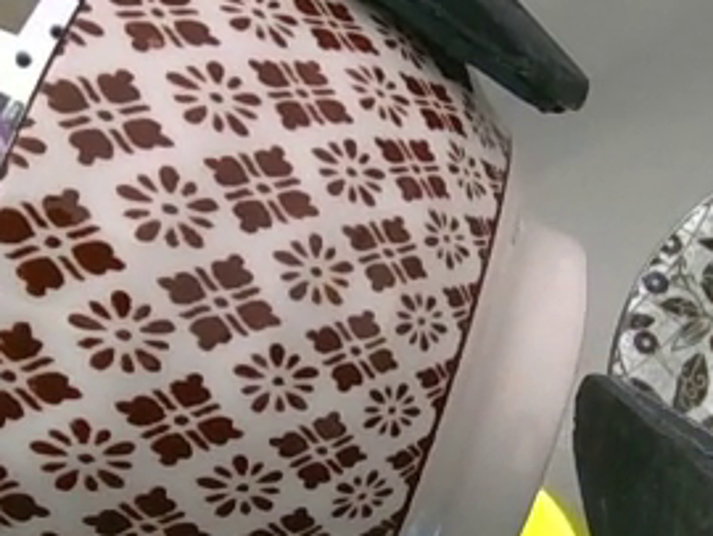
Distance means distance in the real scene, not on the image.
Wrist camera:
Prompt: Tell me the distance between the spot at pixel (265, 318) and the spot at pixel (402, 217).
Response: Around 1.8cm.

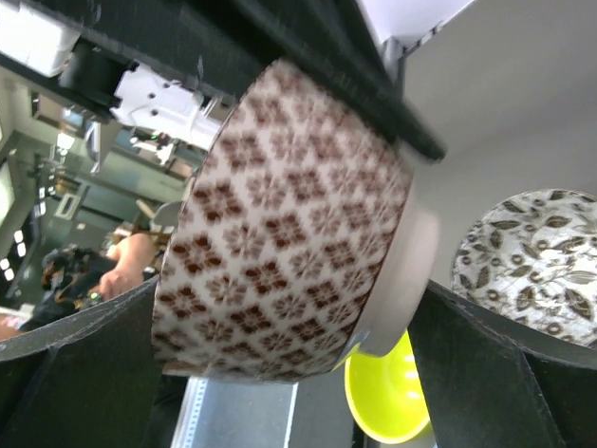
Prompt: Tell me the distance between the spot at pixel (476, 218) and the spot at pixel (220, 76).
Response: Around 32.5cm.

